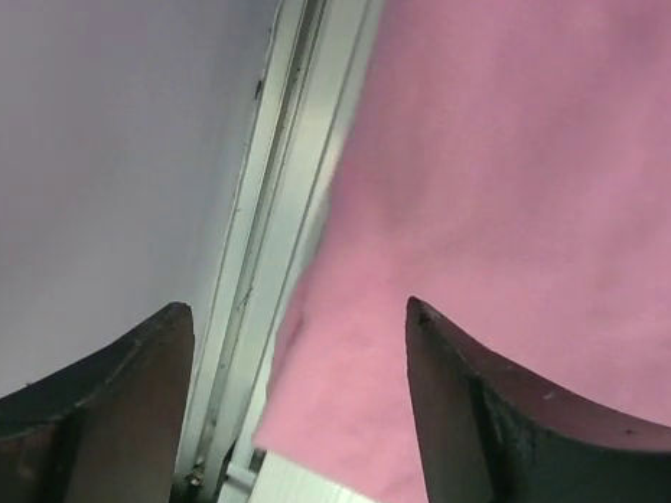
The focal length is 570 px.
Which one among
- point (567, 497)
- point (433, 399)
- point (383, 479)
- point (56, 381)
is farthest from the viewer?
point (383, 479)

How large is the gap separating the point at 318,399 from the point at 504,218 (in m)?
0.098

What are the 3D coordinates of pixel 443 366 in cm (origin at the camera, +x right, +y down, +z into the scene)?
(2.0, 2.2, 10.9)

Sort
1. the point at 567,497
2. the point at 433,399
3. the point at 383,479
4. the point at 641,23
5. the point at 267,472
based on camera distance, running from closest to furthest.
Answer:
the point at 567,497
the point at 433,399
the point at 641,23
the point at 383,479
the point at 267,472

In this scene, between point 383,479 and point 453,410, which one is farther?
point 383,479

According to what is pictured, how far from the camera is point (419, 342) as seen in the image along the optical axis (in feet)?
0.431

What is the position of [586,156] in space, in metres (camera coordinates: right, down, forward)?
(0.071, -0.027, 0.164)

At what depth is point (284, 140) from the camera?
0.734 feet

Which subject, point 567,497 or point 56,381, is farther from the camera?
point 56,381

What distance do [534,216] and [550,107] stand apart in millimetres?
33

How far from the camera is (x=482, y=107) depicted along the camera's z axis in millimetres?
166

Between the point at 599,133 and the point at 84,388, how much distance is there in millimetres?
146

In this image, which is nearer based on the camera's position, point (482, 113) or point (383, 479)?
point (482, 113)

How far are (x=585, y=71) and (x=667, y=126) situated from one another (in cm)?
2.6

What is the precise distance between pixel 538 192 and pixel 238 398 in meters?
0.186

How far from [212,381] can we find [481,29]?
21.2cm

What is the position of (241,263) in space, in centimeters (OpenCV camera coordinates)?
(-4.3, 0.5, 25.4)

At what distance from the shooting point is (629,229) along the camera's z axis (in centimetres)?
16.9

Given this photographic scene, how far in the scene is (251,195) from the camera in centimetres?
23.9

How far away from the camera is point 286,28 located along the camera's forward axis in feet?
0.670

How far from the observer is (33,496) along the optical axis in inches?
2.36

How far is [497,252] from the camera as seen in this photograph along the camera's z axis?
18.3cm

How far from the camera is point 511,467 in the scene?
2.97 inches
